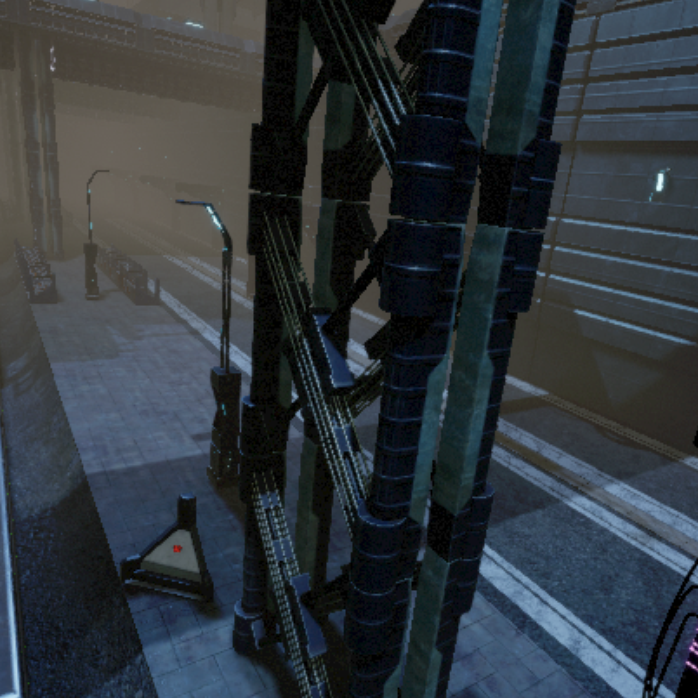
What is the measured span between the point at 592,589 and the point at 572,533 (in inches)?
66.0

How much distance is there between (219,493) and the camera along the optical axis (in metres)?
11.4

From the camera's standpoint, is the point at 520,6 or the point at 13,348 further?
the point at 13,348

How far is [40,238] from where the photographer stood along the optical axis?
33533 mm

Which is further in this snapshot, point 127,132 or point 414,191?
point 127,132

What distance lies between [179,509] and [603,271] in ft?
47.2

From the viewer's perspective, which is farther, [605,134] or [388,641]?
[605,134]

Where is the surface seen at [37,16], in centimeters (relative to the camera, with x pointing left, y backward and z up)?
(1577, -2989, 1686)

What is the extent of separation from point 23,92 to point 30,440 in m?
27.2

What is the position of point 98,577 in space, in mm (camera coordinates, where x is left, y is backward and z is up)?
(4153, -9402, -3820)

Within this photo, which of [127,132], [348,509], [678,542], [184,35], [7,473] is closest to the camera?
[348,509]

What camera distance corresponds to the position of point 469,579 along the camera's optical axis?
5139 mm

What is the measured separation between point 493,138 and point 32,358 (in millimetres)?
19559

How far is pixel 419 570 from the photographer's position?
5.68 m

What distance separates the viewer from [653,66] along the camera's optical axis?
15.4 meters

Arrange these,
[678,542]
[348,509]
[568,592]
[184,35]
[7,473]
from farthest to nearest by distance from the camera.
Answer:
[184,35] → [7,473] → [678,542] → [568,592] → [348,509]

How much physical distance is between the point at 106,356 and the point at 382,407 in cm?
1668

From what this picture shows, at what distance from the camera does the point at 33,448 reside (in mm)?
14258

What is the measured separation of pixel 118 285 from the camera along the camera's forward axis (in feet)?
94.5

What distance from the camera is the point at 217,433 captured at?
11.3m

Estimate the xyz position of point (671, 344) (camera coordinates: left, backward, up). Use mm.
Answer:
(-9246, -15396, 106)

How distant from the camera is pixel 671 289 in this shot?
15.3 m

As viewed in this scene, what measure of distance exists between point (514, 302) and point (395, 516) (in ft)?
6.47
